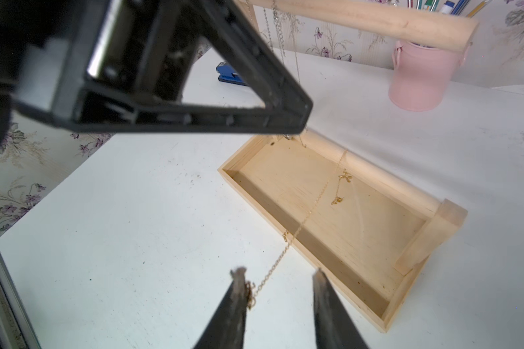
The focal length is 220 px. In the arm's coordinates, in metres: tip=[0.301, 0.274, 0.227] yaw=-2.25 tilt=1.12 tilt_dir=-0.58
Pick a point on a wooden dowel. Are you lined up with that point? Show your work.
Wooden dowel: at (444, 31)
Spot straight below the gripper: (312, 320)
Offset right in the picture ≈ 0.107 m
Offset up in the picture ≈ 0.122 m
Picture right, in the arm's axes = (cos(yaw), sin(yaw)) = (cos(-2.25), sin(-2.25)) = (-0.628, -0.778)
Picture up, in the arm's axes = (-sin(yaw), cos(yaw)) = (0.778, -0.628)
Move = offset right * picture right + offset up * picture up = 0.107 * (-0.628, -0.778) + 0.122 * (0.778, -0.628) = (0.028, -0.160) m
Goal = tip + move = (0.301, 0.274) + (0.028, -0.160) = (0.329, 0.114) m
Distance to move = sqrt(0.028^2 + (-0.160)^2) = 0.162 m
Lined up (within 0.02 m)? 0.162 >= 0.02, so no
